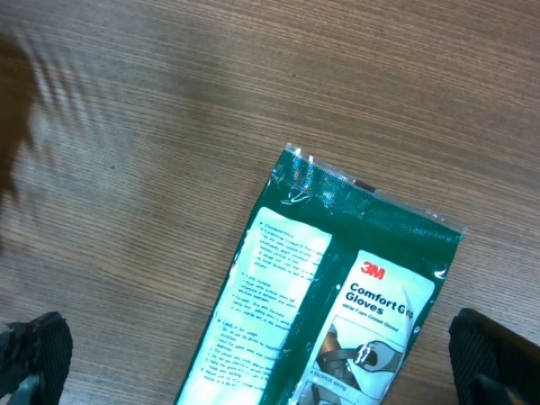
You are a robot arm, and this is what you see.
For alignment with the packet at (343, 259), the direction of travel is right.
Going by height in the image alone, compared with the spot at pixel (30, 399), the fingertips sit higher.
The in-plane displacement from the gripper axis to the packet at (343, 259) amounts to 0.055 meters to the right and 0.067 meters down.
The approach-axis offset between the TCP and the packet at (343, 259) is 0.130 meters.
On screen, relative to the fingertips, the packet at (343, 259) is higher.
